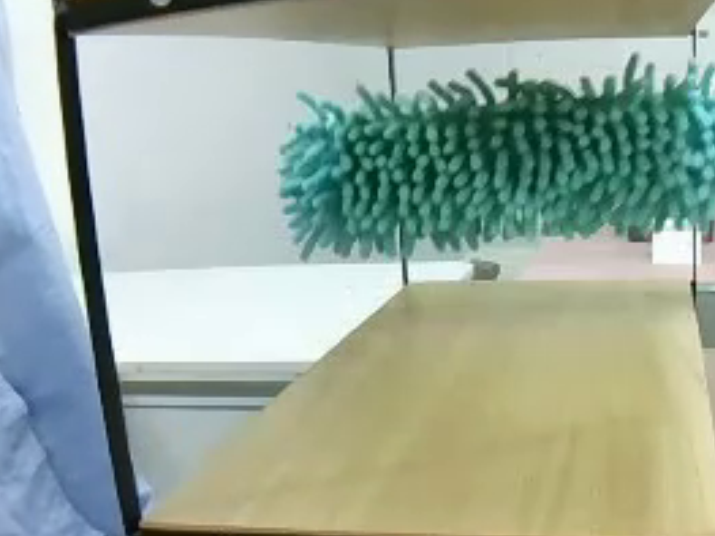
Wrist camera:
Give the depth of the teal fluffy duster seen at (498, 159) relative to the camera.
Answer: 56.2 centimeters
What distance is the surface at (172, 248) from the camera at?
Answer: 229.2 centimeters
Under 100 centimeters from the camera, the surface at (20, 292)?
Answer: Yes
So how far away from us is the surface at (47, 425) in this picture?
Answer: 66.7 centimeters
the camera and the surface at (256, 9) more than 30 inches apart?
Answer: No
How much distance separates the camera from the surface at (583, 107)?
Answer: 56.0 centimeters
